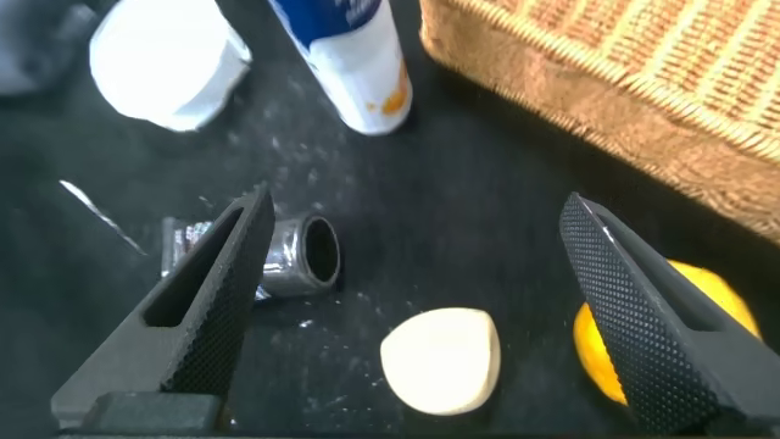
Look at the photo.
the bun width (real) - 61 mm
